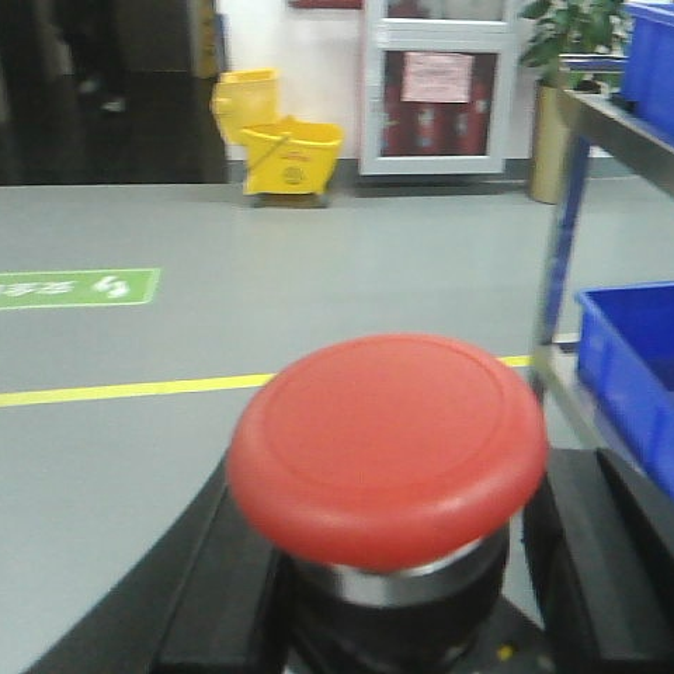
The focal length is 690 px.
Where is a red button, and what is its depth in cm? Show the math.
Location: (392, 448)
Endpoints: (238, 501), (535, 402)
Apparent size = sqrt((535 - 238)^2 + (501 - 402)^2) = 313 px
Real size ≈ 4.0 cm
Depth = focal length * real size / apparent size = 690 * 4.0 / 313 = 8.8 cm
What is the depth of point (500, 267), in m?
2.75
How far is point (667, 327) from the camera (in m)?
1.39
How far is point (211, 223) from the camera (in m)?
2.95
